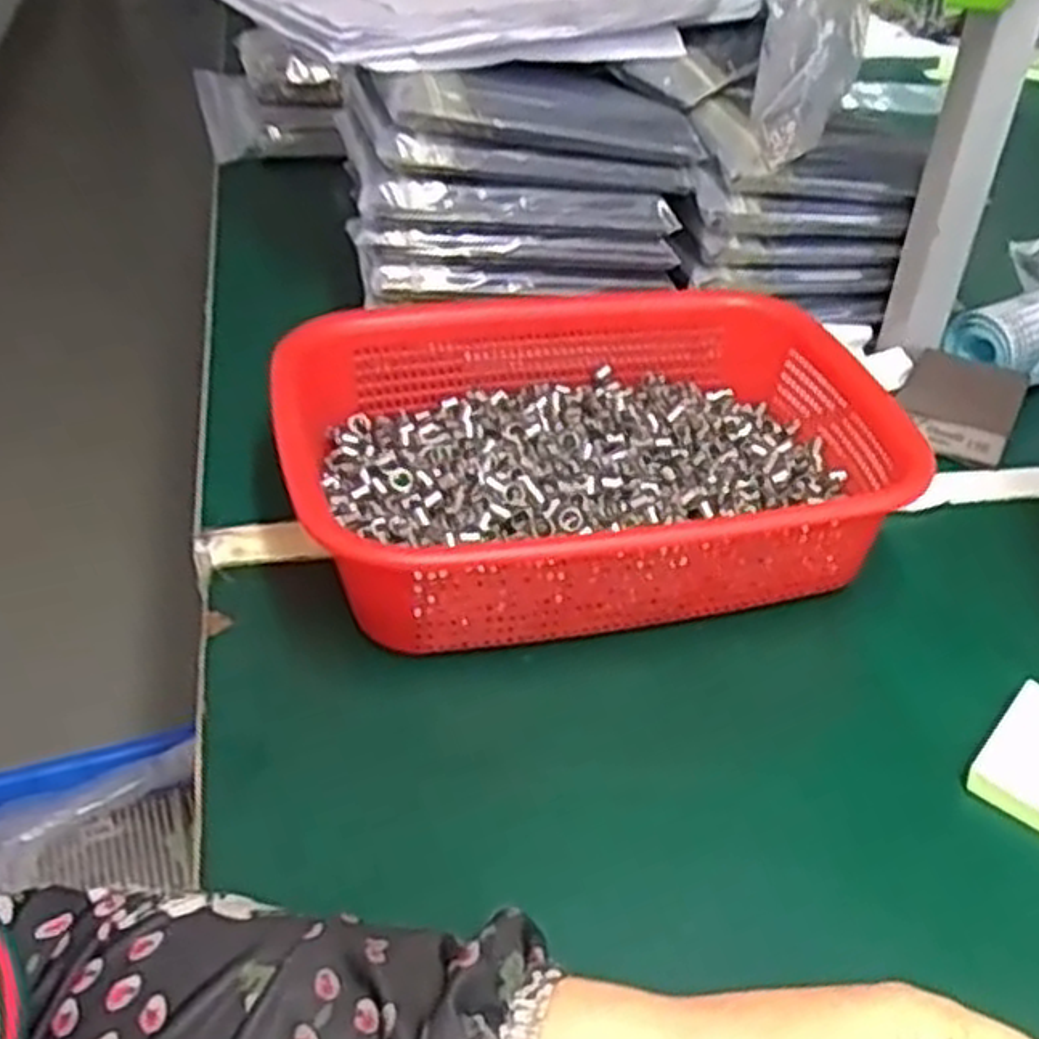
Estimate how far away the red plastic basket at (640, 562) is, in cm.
53.0
